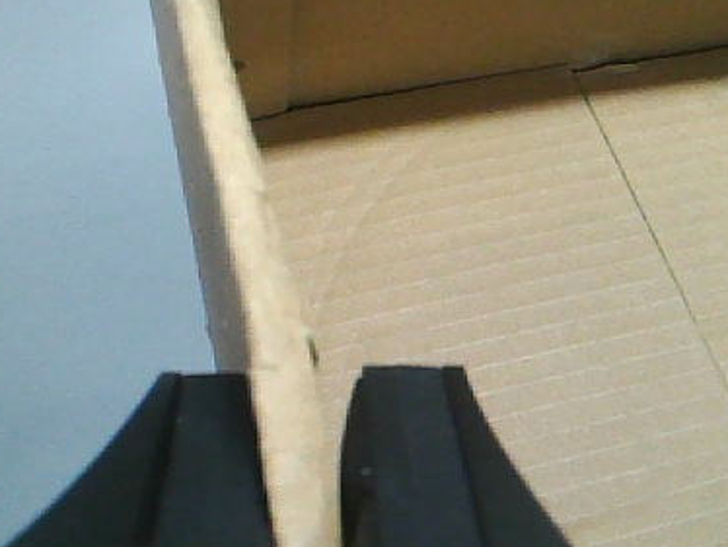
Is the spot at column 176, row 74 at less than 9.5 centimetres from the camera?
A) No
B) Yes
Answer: A) No
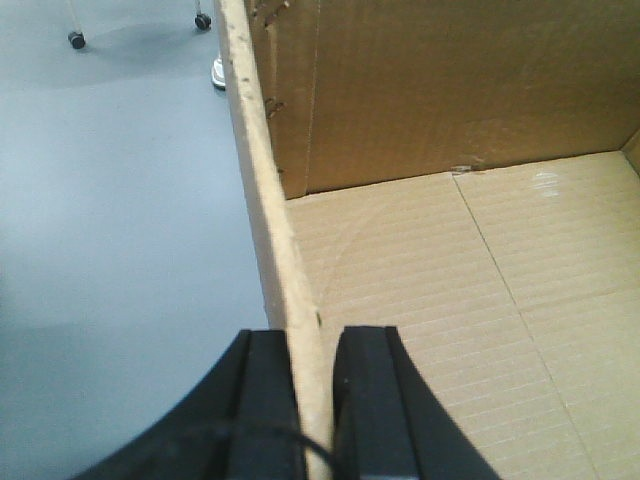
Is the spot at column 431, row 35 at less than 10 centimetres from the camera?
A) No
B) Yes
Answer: A) No
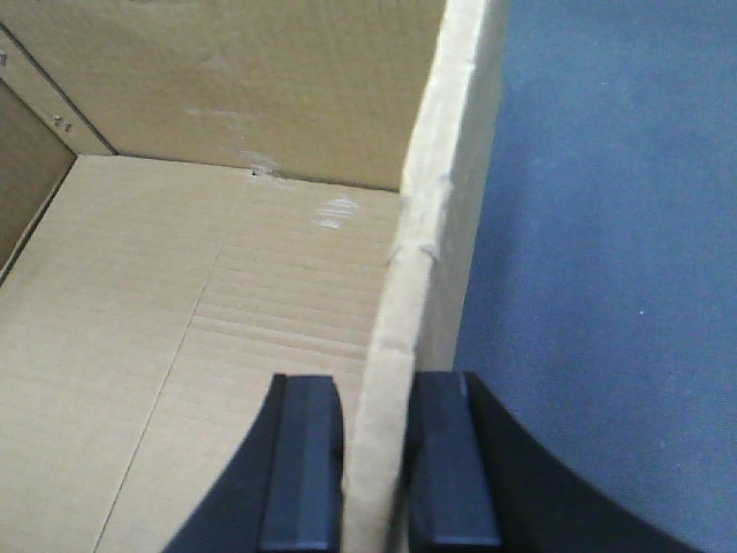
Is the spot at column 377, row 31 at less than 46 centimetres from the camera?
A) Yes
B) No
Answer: A) Yes
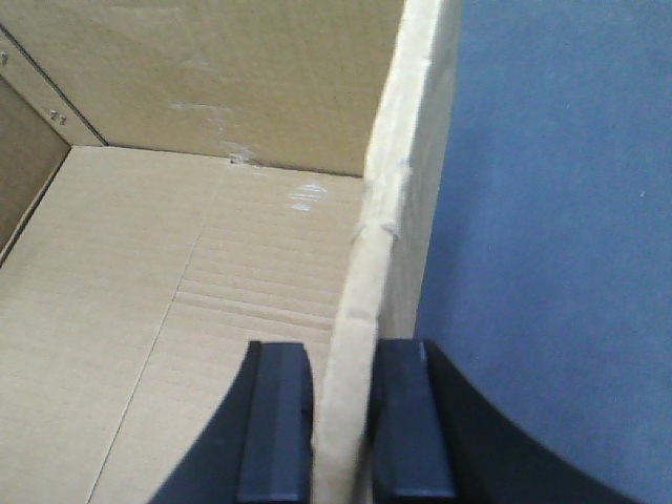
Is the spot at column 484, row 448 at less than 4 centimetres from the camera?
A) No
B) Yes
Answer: A) No
